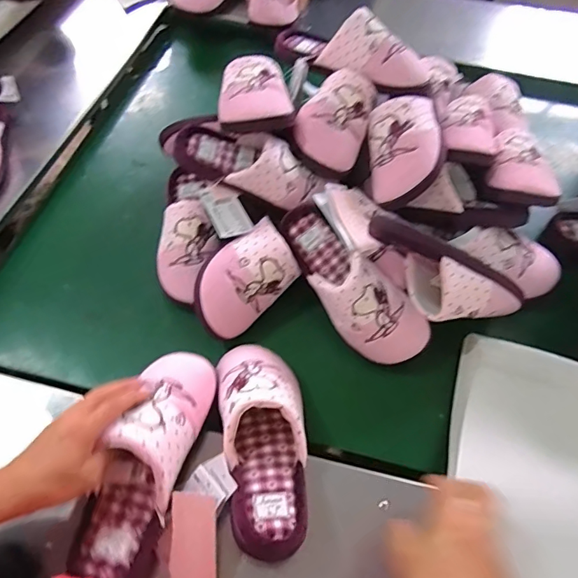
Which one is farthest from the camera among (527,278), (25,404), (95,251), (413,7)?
(413,7)

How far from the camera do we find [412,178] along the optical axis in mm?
599

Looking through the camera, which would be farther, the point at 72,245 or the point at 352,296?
the point at 72,245

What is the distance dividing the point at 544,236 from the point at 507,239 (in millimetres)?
142

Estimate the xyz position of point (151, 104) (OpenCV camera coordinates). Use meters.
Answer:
(-0.263, -0.354, 0.883)

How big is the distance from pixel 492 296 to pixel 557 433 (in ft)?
0.54

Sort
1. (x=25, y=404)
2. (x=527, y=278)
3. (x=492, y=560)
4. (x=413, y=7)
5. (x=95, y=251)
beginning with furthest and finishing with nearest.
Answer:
(x=413, y=7) → (x=95, y=251) → (x=527, y=278) → (x=25, y=404) → (x=492, y=560)

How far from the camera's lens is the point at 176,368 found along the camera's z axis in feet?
1.74

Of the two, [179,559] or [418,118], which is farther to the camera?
[418,118]

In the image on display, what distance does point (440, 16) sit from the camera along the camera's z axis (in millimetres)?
971

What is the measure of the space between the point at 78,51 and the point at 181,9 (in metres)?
0.24

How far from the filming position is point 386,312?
553 millimetres

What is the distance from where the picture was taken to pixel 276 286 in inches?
23.95

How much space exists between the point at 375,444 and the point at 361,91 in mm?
455

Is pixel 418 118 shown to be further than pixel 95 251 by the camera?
No

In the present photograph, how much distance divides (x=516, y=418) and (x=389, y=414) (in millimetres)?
144

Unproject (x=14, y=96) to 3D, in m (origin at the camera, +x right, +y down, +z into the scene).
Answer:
(-0.470, -0.329, 0.787)

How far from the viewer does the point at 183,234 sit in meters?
0.64

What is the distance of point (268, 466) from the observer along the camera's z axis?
48.1cm

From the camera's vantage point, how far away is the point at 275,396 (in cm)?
48.2

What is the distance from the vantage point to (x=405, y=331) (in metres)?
0.56

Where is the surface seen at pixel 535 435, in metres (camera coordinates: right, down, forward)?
(0.275, 0.164, 0.513)

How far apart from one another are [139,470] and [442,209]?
19.56 inches
